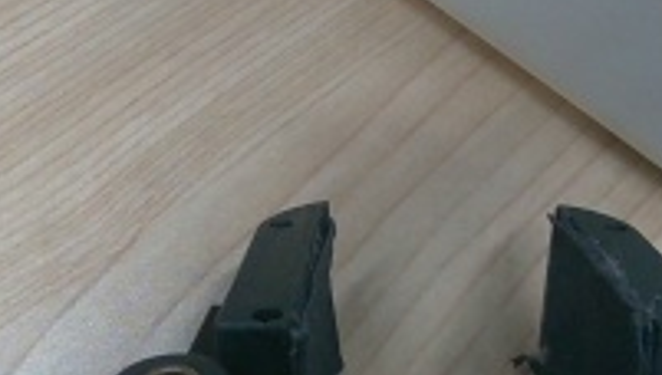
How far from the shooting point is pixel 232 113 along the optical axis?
13.3 cm

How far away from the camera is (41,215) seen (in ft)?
0.40

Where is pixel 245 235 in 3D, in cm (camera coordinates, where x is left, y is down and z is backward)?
(1.4, 0.8, -11.9)

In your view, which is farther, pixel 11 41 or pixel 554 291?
pixel 11 41

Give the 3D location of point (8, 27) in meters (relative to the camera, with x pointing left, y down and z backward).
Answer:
(0.063, -0.031, -0.146)

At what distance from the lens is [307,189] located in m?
0.12

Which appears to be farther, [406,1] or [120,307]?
[406,1]

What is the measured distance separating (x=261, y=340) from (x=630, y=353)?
37mm

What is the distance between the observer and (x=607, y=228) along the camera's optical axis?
8.7cm

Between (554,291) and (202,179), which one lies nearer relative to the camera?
(554,291)

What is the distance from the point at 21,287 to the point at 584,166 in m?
0.10

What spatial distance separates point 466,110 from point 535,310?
41 millimetres

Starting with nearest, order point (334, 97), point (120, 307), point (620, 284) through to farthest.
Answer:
point (620, 284)
point (120, 307)
point (334, 97)

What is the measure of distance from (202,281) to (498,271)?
48 millimetres

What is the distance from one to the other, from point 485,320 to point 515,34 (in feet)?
0.17

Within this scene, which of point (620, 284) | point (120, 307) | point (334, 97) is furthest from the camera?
point (334, 97)

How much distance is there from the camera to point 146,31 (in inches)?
5.67

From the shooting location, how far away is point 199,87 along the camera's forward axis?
13.6cm

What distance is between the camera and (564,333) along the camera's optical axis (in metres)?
0.09

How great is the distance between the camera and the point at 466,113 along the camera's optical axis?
13.1 centimetres

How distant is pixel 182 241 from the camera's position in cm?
11.9

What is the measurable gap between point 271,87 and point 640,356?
8.7cm

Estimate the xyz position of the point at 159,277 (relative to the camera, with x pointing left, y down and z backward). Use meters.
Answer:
(0.027, 0.015, -0.116)
